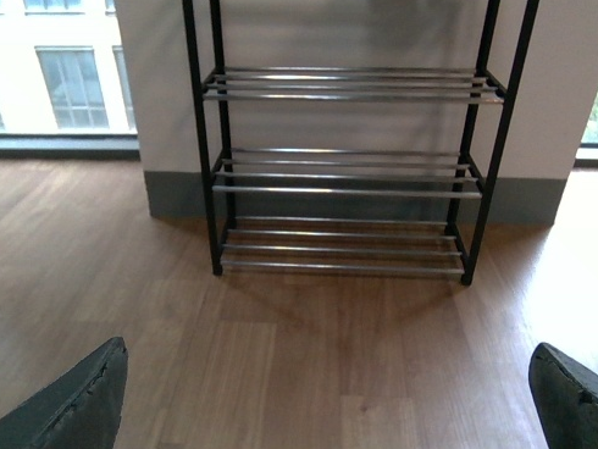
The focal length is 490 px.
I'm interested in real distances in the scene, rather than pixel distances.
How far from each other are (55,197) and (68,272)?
41.3 cm

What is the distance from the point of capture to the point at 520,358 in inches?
31.36

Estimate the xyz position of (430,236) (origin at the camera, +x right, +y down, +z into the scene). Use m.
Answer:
(0.314, 0.028, 1.170)

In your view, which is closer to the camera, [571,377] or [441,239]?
[571,377]

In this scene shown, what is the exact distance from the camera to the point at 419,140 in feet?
3.617

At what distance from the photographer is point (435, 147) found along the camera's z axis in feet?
3.632

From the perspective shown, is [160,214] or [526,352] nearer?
[526,352]

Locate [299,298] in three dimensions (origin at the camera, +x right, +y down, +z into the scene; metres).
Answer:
(0.001, 0.143, 0.937)

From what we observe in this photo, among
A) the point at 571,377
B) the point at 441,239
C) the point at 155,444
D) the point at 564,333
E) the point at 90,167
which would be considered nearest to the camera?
the point at 571,377

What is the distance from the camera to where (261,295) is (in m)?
0.939

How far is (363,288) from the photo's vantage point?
969 mm

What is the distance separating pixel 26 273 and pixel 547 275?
1.086 metres

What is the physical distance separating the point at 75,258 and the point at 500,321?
2.888ft

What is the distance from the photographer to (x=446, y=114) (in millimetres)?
1062

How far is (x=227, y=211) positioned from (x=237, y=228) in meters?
0.049

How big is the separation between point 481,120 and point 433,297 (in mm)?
411

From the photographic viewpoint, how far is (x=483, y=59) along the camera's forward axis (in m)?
0.954

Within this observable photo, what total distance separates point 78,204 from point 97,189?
0.100 metres

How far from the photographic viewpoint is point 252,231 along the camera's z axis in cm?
112.5

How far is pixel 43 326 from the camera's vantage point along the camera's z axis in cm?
85.3

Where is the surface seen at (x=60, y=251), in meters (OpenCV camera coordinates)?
(-0.534, 0.062, 1.071)

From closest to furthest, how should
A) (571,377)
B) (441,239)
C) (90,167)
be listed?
(571,377)
(441,239)
(90,167)

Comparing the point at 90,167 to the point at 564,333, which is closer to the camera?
the point at 564,333
